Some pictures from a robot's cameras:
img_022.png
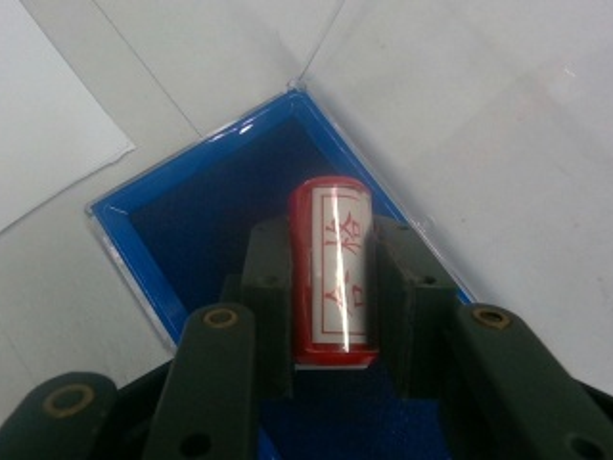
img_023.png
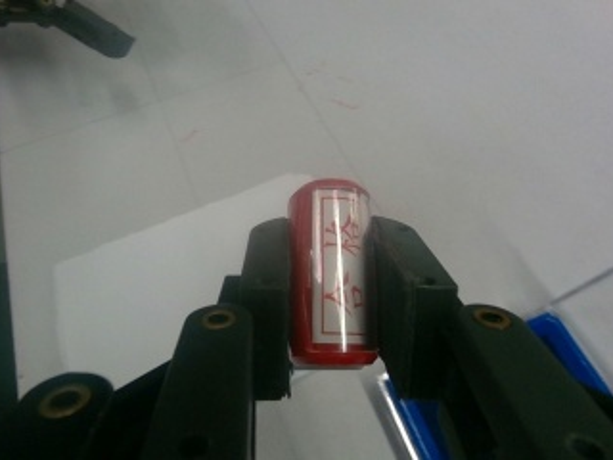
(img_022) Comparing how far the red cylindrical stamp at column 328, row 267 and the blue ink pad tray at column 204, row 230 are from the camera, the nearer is the red cylindrical stamp.
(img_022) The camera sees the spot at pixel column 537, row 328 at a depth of 6.0 in.
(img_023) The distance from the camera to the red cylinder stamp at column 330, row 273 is 3.6 in.
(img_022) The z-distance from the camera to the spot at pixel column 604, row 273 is 6.3 in.
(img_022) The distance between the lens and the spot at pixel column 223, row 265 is 5.1 in.
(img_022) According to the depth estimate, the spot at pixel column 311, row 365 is 3.5 in from the camera.
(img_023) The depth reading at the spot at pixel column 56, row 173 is 9.7 in.
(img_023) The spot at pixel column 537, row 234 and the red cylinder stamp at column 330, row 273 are 6.9 in apart.
